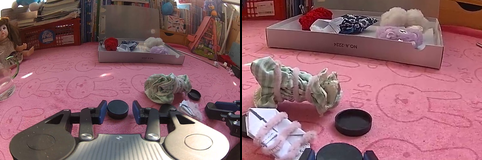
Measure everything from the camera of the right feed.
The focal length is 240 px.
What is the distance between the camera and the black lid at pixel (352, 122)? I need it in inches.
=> The camera is 8.6 inches from the black lid at pixel (352, 122).
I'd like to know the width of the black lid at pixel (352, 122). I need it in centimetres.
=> About 3.4 centimetres.
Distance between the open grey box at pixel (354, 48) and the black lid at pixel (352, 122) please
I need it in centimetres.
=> I'd say 17.4 centimetres.
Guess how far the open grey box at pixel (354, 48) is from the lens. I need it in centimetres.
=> I'd say 36.3 centimetres.
